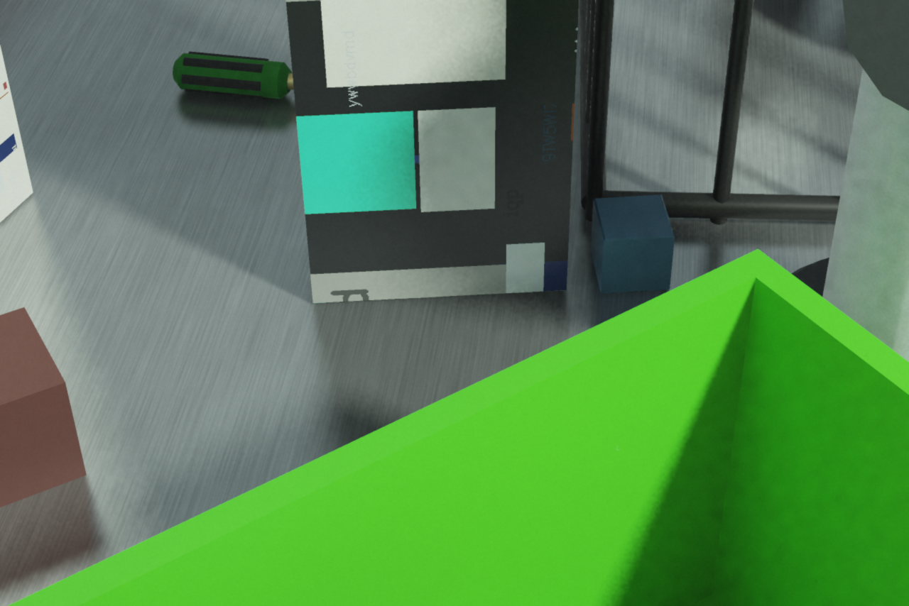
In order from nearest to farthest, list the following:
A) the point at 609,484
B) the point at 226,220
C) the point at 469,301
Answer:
1. the point at 609,484
2. the point at 469,301
3. the point at 226,220

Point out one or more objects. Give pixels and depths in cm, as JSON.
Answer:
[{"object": "block", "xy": [632, 243], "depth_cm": 55.7}]

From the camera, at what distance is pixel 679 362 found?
389mm

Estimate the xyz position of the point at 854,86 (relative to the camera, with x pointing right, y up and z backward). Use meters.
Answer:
(0.165, 0.089, -0.670)

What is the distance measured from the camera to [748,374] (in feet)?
1.333

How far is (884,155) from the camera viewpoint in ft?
1.433

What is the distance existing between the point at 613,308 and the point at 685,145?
10.4 cm

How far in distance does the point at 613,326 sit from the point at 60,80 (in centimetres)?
38.0

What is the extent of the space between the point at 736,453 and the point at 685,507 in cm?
2.0

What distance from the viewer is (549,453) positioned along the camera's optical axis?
0.379 meters

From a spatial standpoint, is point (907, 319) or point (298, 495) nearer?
point (298, 495)

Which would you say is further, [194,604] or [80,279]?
[80,279]

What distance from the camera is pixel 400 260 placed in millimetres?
558

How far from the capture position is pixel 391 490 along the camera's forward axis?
0.352m

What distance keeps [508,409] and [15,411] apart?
0.185 m

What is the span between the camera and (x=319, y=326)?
1.836 feet

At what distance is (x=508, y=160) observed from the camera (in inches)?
21.03

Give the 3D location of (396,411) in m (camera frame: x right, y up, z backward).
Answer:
(-0.019, -0.035, -0.527)
